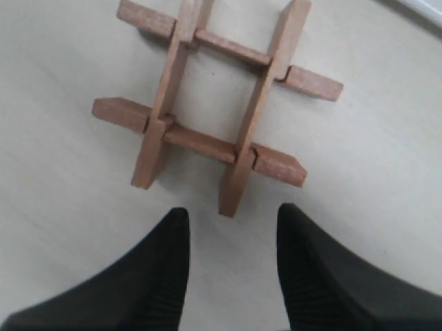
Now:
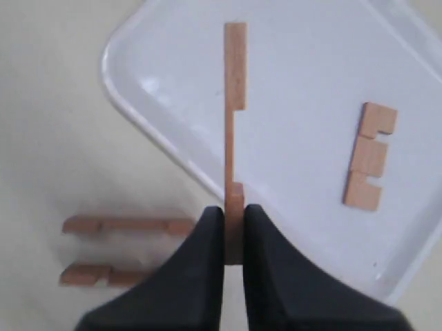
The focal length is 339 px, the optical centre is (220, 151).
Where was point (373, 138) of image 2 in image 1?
out of view
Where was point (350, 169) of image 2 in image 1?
out of view
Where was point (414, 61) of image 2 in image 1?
out of view
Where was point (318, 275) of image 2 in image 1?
on the gripper
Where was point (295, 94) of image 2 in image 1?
out of view
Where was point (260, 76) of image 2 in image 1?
out of view
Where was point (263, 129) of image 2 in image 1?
out of view
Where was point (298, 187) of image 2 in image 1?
out of view
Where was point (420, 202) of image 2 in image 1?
out of view
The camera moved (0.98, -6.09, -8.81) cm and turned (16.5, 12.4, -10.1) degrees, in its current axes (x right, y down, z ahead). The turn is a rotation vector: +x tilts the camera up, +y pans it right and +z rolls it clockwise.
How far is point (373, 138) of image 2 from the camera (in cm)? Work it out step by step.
Same point in image 1: out of view, so can't triangulate
Depth by eye ≈ 25.8 cm
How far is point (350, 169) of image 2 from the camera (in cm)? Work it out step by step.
Same point in image 1: out of view, so can't triangulate
Depth by eye ≈ 25.4 cm
